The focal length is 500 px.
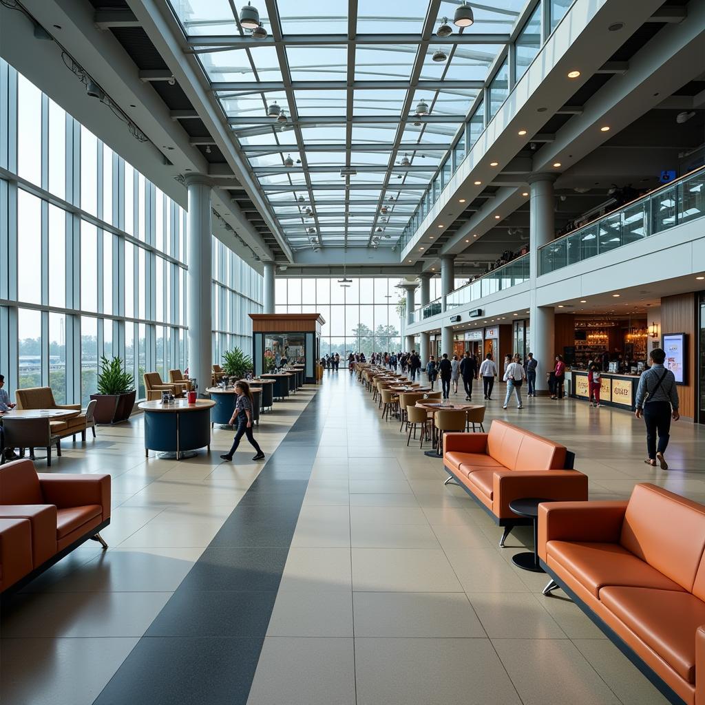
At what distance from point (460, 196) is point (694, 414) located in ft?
32.8

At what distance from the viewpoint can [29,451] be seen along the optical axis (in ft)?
26.4

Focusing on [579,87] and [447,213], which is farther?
[447,213]

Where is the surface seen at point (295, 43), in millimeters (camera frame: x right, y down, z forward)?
(-1117, -5998, 9797)

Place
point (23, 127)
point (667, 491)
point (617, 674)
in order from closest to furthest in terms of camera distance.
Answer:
point (617, 674), point (667, 491), point (23, 127)

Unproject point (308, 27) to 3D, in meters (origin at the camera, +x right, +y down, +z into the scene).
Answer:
(-0.84, -6.20, 9.64)

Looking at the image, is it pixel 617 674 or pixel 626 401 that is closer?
pixel 617 674

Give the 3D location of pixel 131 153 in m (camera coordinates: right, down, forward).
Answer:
(-5.66, -5.11, 12.94)

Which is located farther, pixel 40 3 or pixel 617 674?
pixel 40 3

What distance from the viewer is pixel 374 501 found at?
17.4 ft

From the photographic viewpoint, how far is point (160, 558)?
3818 mm

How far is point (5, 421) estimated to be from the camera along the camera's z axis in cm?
708

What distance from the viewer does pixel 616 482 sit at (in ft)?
19.8

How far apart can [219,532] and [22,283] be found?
764 cm

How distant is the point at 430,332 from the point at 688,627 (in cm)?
3453

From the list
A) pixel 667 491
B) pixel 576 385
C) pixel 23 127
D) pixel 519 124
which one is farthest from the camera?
pixel 576 385

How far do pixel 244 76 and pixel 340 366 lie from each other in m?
33.6

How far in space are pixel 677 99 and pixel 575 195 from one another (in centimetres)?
758

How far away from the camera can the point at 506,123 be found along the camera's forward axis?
1191cm

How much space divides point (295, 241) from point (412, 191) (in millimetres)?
10837

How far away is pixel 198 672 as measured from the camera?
246 centimetres

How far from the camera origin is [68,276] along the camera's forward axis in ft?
36.2

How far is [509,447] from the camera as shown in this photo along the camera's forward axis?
17.0ft
